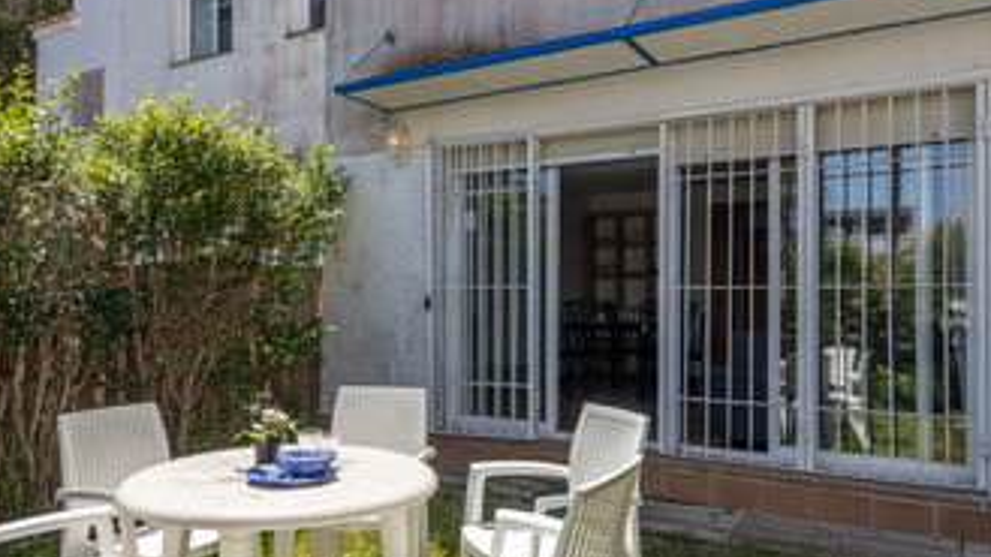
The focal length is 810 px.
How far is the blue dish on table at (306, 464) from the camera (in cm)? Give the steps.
Edges: (277, 463), (335, 464)
True size ≈ 24.7 cm
Size in pixels = √((335 − 277)² + (464 − 463)²) = 58 px
Depth = focal length × true size / size in pixels = 810 × 24.7 / 58 = 344.9 cm
